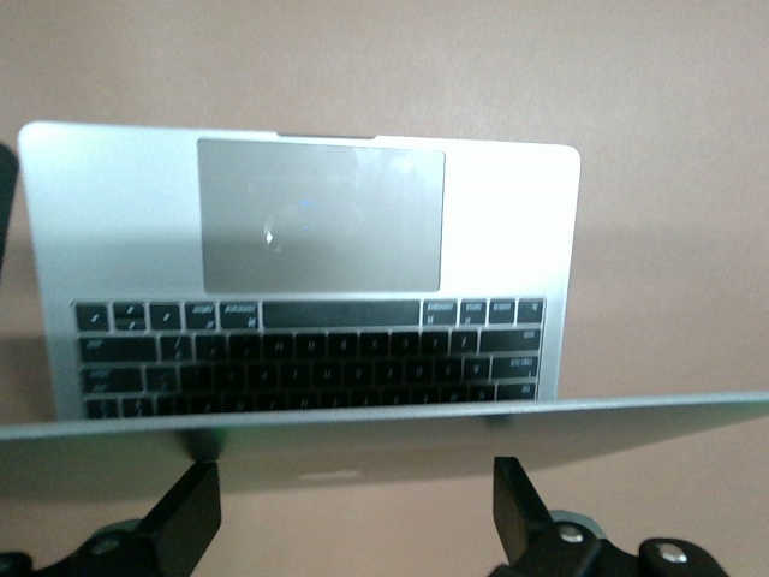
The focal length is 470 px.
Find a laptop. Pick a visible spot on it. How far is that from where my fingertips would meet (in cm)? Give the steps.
Where the fingertips would meet: at (359, 469), depth ≈ 16.4 cm
Laptop: at (228, 271), depth ≈ 25.8 cm
Forward = object depth - fingertip depth = 25.8 - 16.4 = 9.4 cm
Right of the fingertips ≈ -7.8 cm
Down from the fingertips ≈ -7.5 cm
Total distance = √(forward² + right² + down²) = √(9.4² + (-7.8)² + (-7.5)²) = 14.3 cm
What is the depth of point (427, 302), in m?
0.281
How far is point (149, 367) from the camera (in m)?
0.263
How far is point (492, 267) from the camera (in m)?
0.284
